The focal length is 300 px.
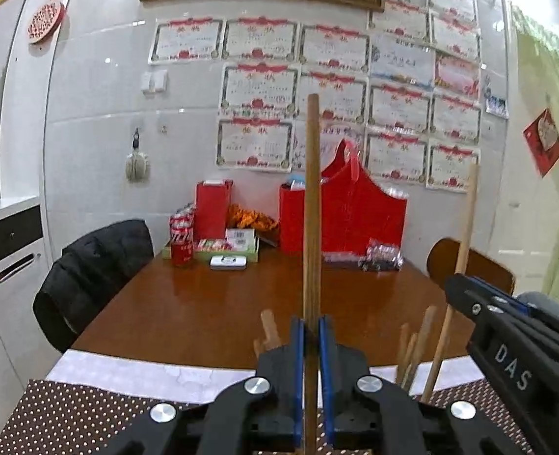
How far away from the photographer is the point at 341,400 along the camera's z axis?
7.1 cm

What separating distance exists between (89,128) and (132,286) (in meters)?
0.773

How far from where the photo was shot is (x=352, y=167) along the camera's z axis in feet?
2.825

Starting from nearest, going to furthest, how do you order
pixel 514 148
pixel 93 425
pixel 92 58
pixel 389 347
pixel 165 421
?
pixel 165 421
pixel 93 425
pixel 389 347
pixel 92 58
pixel 514 148

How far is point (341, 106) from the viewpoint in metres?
1.030

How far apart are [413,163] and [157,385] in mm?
1115

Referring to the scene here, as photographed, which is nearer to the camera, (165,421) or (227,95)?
(165,421)

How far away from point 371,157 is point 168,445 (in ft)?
3.720

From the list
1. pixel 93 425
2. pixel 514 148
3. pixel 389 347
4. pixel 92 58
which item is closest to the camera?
pixel 93 425

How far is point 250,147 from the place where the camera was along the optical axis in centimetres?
105.6

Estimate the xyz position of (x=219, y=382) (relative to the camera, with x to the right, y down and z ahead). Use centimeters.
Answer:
(-8.8, 21.4, 38.0)

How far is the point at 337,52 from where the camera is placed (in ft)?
3.206

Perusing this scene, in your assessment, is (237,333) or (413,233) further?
(413,233)

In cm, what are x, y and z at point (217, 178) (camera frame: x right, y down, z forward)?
(-22.8, -18.0, 107.8)

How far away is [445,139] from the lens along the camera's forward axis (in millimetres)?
1066

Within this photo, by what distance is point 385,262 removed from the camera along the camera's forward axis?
0.877m

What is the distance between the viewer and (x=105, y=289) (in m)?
0.656

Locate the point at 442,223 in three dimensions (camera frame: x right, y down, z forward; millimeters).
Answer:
(689, -25, 1154)

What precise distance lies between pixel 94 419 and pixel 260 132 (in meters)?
0.977

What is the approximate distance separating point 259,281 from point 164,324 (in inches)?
10.94

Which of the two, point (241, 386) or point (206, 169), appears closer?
point (241, 386)

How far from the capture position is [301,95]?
3.333 ft

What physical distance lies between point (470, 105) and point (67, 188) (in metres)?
1.743
